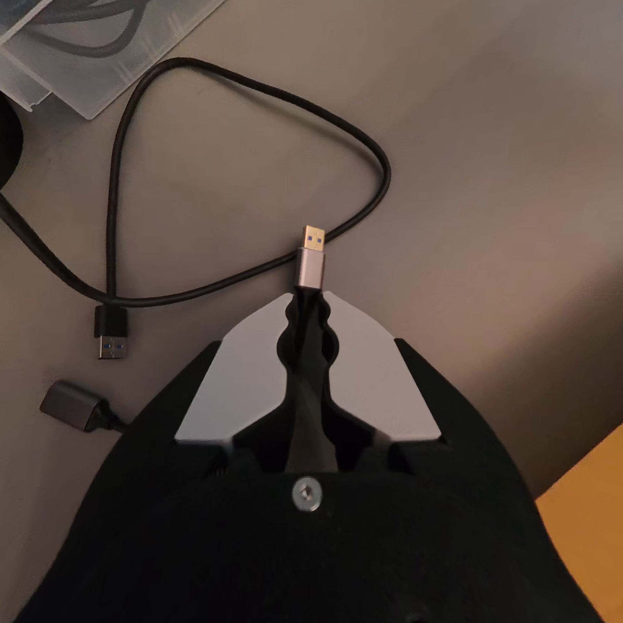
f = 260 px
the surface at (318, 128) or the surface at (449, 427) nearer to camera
the surface at (449, 427)
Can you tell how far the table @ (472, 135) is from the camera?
15.1 cm
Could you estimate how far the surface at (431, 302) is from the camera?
14.1 cm
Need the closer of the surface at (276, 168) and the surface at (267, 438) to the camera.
the surface at (267, 438)
